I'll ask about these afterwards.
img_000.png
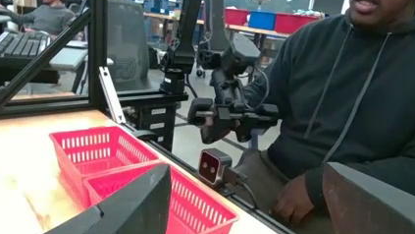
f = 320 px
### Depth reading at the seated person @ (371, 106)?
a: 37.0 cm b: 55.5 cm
b

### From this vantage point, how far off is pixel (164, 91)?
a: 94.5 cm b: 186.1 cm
a

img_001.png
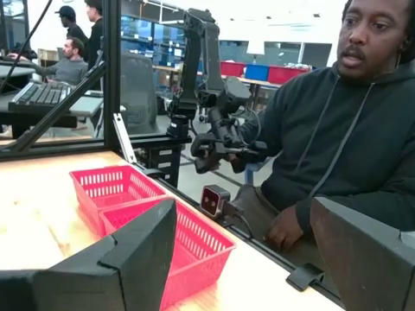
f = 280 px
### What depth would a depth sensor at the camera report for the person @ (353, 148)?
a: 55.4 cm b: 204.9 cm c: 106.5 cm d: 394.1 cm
a

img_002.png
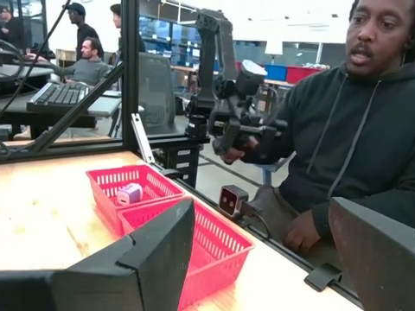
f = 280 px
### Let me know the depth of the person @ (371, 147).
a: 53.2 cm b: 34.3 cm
a

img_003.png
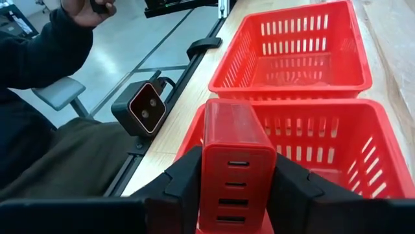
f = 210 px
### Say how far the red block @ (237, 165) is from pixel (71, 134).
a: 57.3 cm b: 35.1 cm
a

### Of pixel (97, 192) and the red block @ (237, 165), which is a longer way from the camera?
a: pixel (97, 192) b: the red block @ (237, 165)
a

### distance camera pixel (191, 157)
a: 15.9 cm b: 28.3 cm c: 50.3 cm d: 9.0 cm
d

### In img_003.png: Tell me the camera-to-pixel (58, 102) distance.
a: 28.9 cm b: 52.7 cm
b

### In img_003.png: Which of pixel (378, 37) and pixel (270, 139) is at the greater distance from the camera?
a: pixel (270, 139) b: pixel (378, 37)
b

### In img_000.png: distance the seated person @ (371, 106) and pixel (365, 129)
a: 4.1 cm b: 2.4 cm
a

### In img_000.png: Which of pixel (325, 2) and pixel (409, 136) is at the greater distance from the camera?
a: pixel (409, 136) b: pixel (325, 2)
b

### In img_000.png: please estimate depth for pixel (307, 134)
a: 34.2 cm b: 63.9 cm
b

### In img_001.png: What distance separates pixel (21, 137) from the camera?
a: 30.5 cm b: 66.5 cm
b

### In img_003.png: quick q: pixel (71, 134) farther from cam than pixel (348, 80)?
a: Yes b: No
a

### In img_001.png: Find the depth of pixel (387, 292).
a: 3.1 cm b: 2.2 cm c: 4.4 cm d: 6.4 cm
d

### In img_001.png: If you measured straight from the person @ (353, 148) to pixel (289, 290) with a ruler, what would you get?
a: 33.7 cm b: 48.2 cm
a

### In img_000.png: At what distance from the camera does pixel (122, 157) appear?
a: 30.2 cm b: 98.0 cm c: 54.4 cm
c

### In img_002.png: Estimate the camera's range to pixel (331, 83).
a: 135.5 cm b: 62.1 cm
b

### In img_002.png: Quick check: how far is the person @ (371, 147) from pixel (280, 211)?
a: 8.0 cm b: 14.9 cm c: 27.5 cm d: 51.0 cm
c

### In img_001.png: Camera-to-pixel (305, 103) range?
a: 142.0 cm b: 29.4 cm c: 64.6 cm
c

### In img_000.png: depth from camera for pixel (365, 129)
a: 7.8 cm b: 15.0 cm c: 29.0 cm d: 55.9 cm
d

